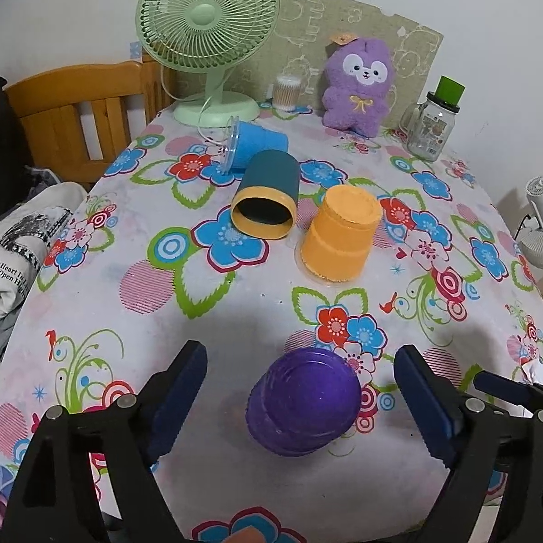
### Gust hitting the purple plush toy on its centre-facing side: would it move left or right in the photo?
right

### A shout from the camera bounces off each object. Which of the purple plush toy or the orange cup at (338, 235) sends its echo back quicker?
the orange cup

### Drawing a vertical divider line midway between the light blue cup at (254, 143) and the purple plush toy, which side of it is the light blue cup at (254, 143) on, left or right?
left

### Which of the orange cup at (338, 235) or the purple plush toy would a wiper moving upward from the image's bottom border reach sooner?
the orange cup

### To make the orange cup at (338, 235) bump the light blue cup at (254, 143) by a sideways shove, should the shove go leftward or rightward, as the camera sees it?
leftward

### If a sorter got both items wrong, which would it have put in the 'large' bin: the purple plush toy or the orange cup at (338, 235)?
the orange cup

